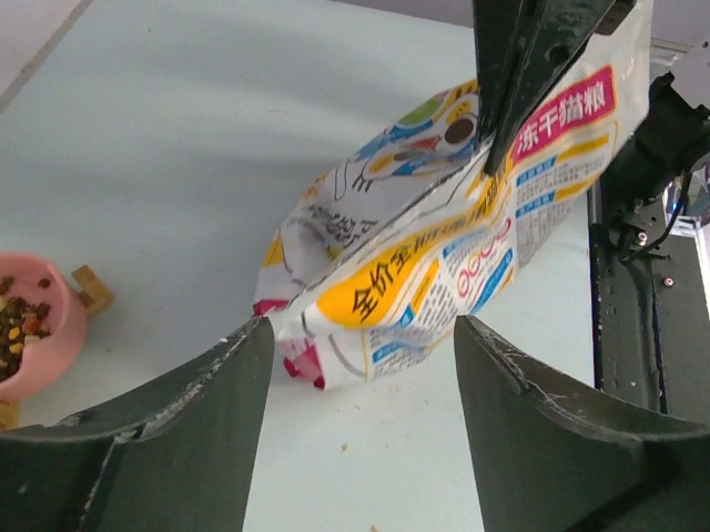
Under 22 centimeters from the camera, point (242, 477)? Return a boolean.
true
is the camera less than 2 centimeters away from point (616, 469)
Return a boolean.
false
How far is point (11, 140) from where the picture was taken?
55.7 centimeters
